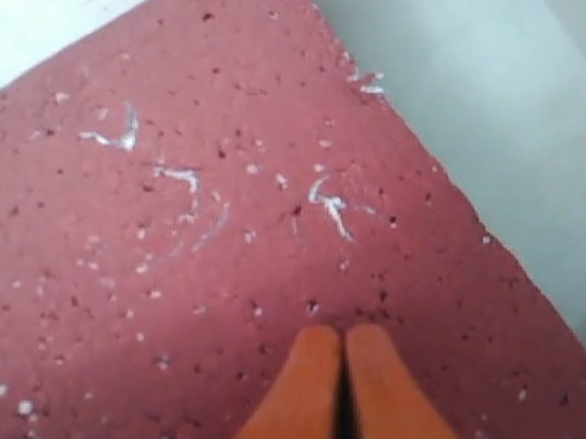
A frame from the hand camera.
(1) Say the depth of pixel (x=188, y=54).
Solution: ~0.129 m.
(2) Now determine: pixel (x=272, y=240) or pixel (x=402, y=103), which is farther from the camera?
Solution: Pixel (x=402, y=103).
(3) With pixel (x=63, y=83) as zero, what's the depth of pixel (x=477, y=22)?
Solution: ~0.073 m.
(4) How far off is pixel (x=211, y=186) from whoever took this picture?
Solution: ~0.126 m.
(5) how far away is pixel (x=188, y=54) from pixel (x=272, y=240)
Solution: ~0.037 m.
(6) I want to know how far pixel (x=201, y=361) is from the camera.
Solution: ~0.122 m.
